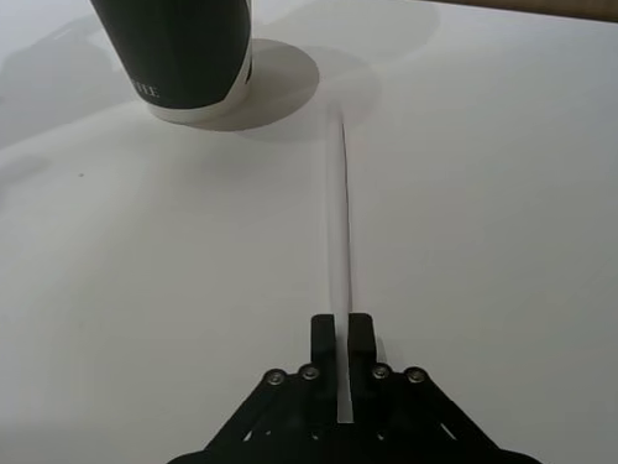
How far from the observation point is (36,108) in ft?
0.915

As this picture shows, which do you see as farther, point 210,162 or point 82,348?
point 210,162

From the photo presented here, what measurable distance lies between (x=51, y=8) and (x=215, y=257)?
27.8 centimetres

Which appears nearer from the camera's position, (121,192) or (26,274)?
(26,274)

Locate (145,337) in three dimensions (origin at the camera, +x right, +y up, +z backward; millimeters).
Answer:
(-63, -40, -186)

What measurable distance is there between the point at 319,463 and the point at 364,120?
0.635 feet

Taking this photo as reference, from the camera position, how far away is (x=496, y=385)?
171 millimetres

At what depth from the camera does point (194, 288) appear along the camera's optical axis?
199 mm

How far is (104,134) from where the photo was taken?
0.262m

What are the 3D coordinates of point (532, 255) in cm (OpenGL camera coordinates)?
(9.5, -1.0, -20.6)

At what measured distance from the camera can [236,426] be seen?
0.428ft

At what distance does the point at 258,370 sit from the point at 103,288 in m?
0.076

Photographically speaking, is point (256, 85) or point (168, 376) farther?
point (256, 85)

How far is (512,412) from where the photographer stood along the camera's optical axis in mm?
165

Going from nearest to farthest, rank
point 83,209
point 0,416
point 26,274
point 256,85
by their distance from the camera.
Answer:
point 0,416
point 26,274
point 83,209
point 256,85

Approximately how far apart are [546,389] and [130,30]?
22.5 cm

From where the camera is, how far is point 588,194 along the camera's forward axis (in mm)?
228

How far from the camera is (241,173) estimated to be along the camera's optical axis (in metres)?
0.240

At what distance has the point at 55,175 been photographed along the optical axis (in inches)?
9.57

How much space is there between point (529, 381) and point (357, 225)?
0.092 meters

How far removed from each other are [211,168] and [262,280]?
0.237 ft

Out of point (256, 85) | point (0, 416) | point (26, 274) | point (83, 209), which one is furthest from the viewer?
point (256, 85)

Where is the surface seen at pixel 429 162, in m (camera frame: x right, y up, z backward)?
(0.060, 0.035, -0.243)
